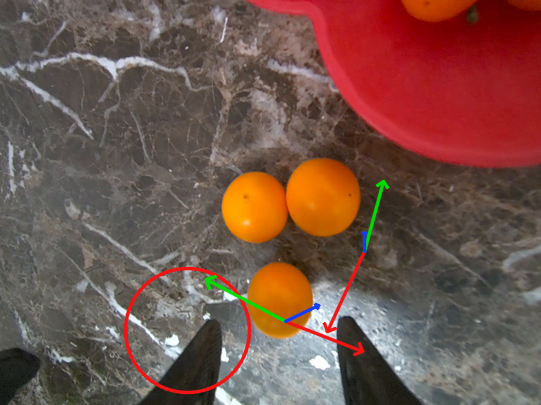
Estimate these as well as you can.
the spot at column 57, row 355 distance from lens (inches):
8.0
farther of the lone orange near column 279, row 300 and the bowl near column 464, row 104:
lone orange
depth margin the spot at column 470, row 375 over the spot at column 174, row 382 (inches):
1.7
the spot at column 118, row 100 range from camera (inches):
6.1
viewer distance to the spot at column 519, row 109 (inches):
2.4
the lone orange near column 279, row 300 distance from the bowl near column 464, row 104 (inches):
3.8
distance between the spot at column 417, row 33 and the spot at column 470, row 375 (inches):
5.9
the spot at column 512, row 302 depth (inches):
3.9
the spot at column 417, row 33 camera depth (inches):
3.5
